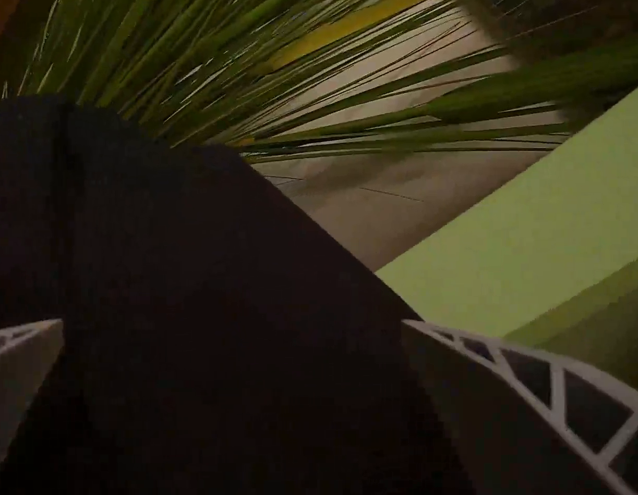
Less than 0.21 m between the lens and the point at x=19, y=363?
Yes
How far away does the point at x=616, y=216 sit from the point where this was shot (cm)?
15.8 cm
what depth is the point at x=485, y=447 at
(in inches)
3.5 in
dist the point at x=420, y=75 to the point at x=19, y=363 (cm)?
50.3 cm
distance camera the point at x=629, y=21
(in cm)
47.4 cm
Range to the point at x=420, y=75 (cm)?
52.1 cm
